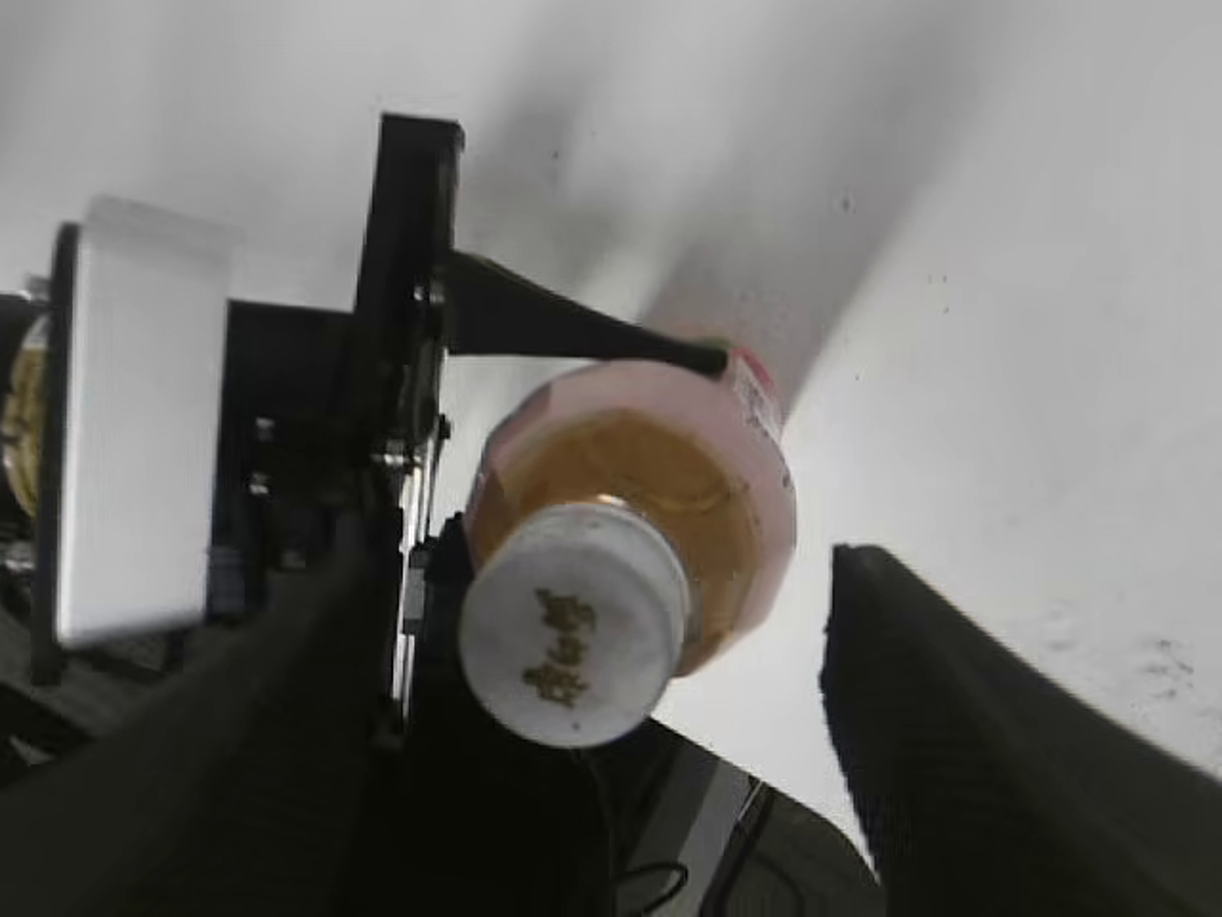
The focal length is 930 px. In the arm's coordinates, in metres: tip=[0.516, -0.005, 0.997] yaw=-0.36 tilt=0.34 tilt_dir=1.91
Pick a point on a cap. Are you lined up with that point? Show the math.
Cap: pixel (569, 619)
Going straight down, the gripper lands at: (607, 619)
Error right in the picture: about -0.004 m
Error up in the picture: about 0.000 m
Picture right, in the arm's axes = (cos(yaw), sin(yaw)) = (cos(-0.36), sin(-0.36)) = (0.936, -0.352)
Picture up, in the arm's axes = (-sin(yaw), cos(yaw)) = (0.352, 0.936)
Move = error right * picture right + error up * picture up = -0.004 * (0.936, -0.352) + 0.000 * (0.352, 0.936) = (-0.004, 0.001) m
Goal = tip + move = (0.516, -0.005) + (-0.004, 0.001) = (0.512, -0.004) m
Length of the move = sqrt((-0.004)^2 + 0.001^2) = 0.004 m
Lined up (within 0.02 m)? 0.004 < 0.02, so yes
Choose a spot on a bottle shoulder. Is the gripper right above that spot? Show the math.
Bottle shoulder: pixel (736, 488)
Going straight down, the gripper lands at: (607, 619)
Error right in the picture: about 0.013 m
Error up in the picture: about 0.008 m
Picture right, in the arm's axes = (cos(yaw), sin(yaw)) = (cos(-0.36), sin(-0.36)) = (0.936, -0.352)
Picture up, in the arm's axes = (-sin(yaw), cos(yaw)) = (0.352, 0.936)
Move = error right * picture right + error up * picture up = 0.013 * (0.936, -0.352) + 0.008 * (0.352, 0.936) = (0.015, 0.003) m
Goal = tip + move = (0.516, -0.005) + (0.015, 0.003) = (0.531, -0.002) m
Length of the move = sqrt(0.015^2 + 0.003^2) = 0.015 m
Lined up (within 0.02 m)? 0.015 < 0.02, so yes
